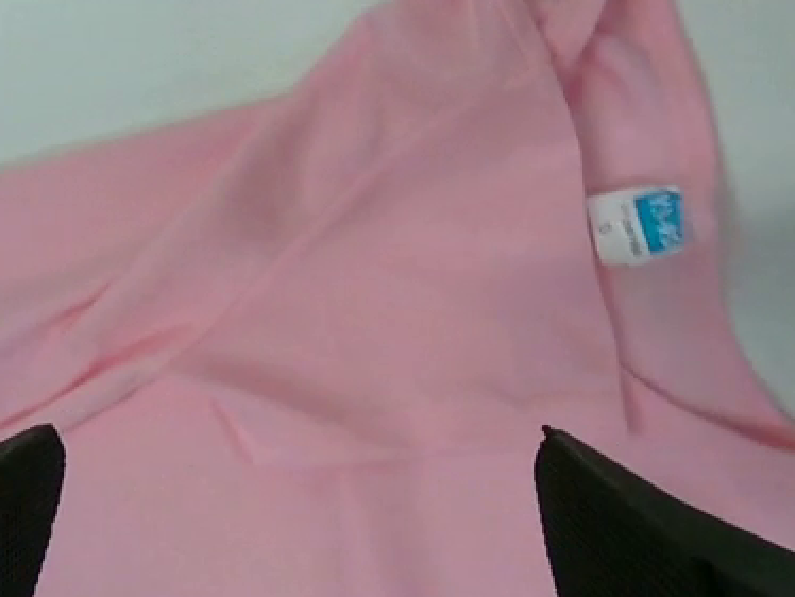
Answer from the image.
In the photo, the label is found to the right of the gripper.
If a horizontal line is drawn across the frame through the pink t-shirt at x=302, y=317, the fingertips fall below it.
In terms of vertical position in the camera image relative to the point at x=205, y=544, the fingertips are further up.
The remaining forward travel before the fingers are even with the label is 4.9 in.
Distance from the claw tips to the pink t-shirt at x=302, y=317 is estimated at 6.8 in.
